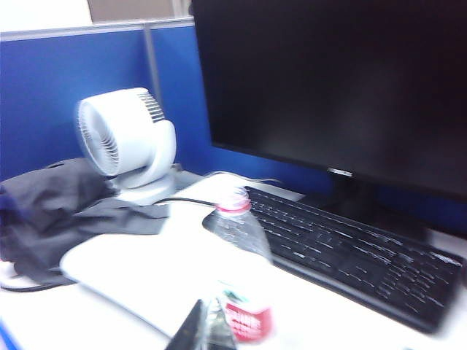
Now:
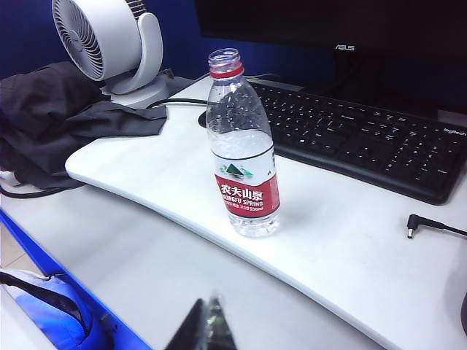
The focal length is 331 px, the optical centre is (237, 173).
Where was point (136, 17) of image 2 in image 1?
[155, 124]
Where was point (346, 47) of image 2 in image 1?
[344, 173]
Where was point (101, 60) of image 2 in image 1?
[117, 158]
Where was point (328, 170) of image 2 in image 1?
[327, 291]
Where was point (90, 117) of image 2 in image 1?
[98, 213]
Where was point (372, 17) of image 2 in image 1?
[366, 151]
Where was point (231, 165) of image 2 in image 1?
[232, 292]
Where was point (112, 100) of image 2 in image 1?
[121, 194]
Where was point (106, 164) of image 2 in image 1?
[106, 263]
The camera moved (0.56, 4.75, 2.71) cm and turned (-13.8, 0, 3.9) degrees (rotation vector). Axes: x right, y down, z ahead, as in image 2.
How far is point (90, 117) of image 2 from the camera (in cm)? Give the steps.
Same point in image 1: (98, 213)
Lens distortion: small
Without the rotation = (98, 213) rotated by (13.8, 0, -3.9) degrees = (99, 142)
Shift in y = 142 - 117 = 25 px
Pixels from centre = 142 - 173 = -31 px
Depth = (focal length * move down - pixels from centre * move ahead) / shift = (331 * 4.75 - (-31) * 2.71) / 25 = (1572.25 - (-84.01)) / 25 = 1656.26 / 25 = 66.3 cm
